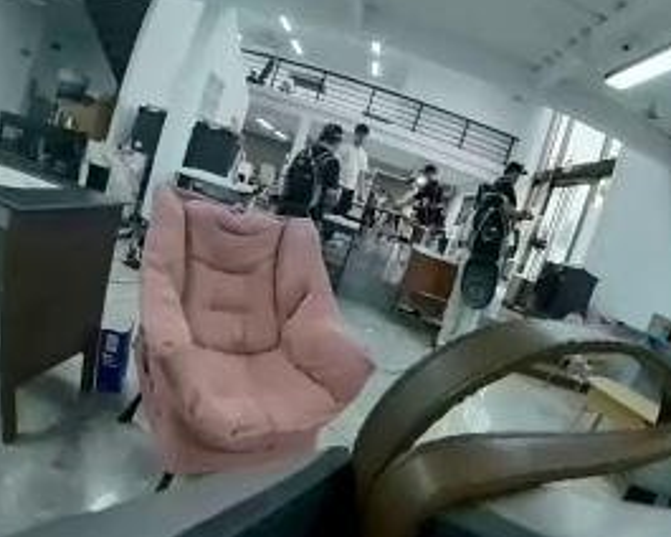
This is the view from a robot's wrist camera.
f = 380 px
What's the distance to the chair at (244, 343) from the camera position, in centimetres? 122
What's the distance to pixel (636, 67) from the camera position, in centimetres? 192
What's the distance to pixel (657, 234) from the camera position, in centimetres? 340
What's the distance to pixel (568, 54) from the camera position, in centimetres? 263
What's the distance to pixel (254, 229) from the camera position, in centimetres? 134
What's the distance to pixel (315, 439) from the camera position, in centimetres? 105
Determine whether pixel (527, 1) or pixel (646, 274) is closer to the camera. pixel (527, 1)
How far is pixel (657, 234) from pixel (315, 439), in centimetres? 435
